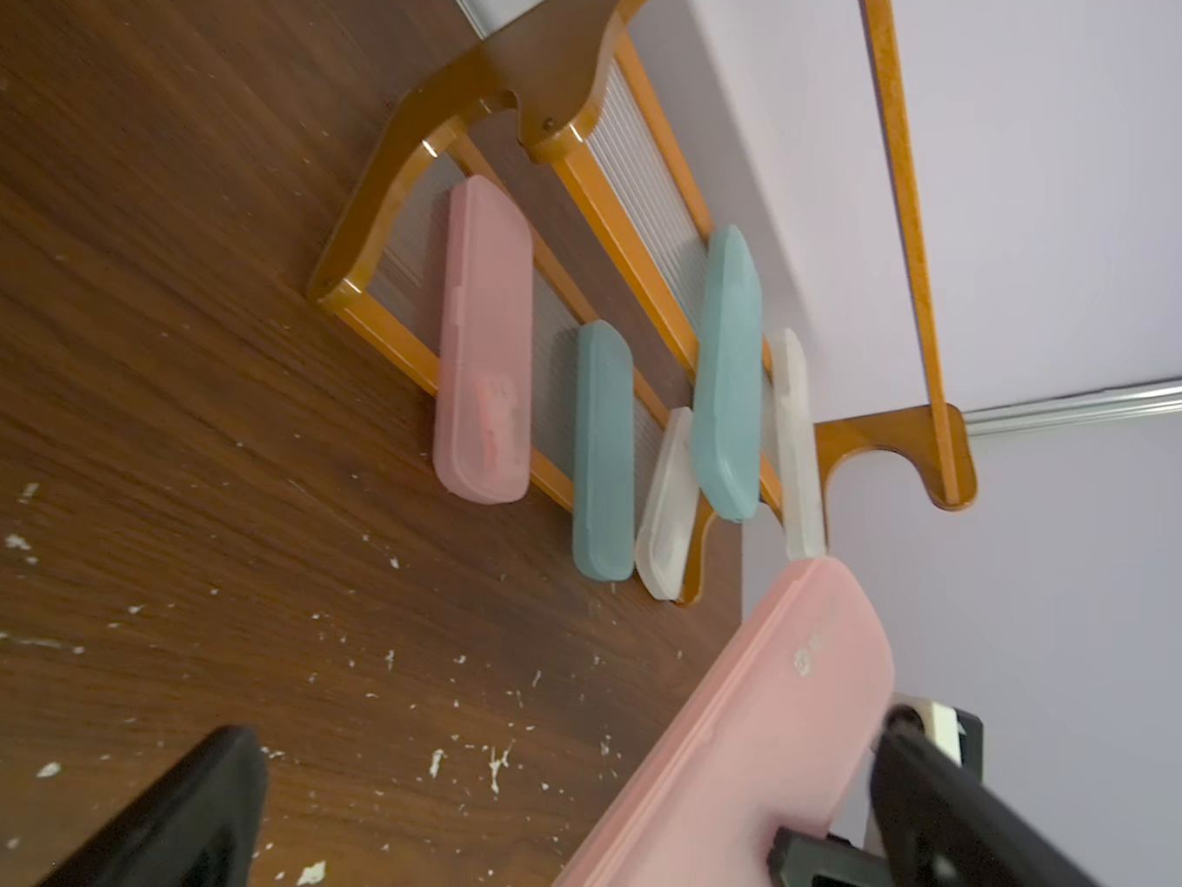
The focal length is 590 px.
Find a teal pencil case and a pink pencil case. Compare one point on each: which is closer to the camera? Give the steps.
Teal pencil case: pixel (604, 446), depth ≈ 50.6 cm
Pink pencil case: pixel (483, 410), depth ≈ 37.3 cm
Compare the depths: 37.3 < 50.6
Closer to the camera: pink pencil case
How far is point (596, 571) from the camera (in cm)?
46.4
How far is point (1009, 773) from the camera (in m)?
0.658
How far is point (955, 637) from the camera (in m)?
0.740
